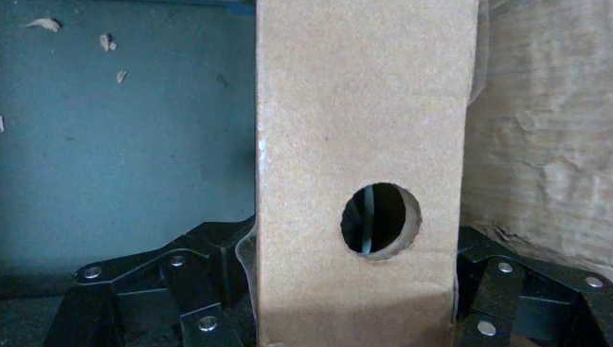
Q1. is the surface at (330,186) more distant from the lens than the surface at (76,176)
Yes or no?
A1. no

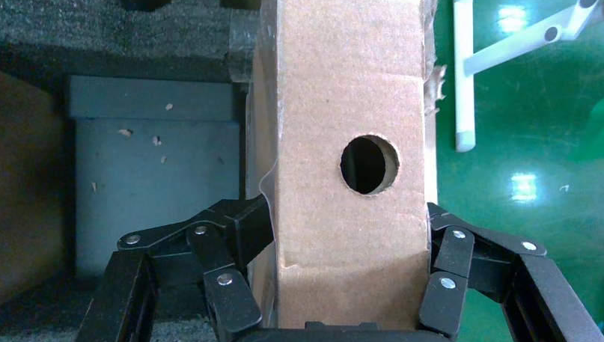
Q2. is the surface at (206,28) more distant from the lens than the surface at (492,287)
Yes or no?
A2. yes

